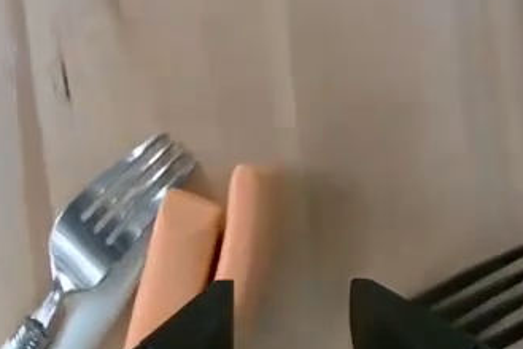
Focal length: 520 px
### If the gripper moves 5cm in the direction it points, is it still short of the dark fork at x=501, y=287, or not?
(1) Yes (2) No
2

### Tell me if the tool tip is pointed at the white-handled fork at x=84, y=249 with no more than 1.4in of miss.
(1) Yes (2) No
2

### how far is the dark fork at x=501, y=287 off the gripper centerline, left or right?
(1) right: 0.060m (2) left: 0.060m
1

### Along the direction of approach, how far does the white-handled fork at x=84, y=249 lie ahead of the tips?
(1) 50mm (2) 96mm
1

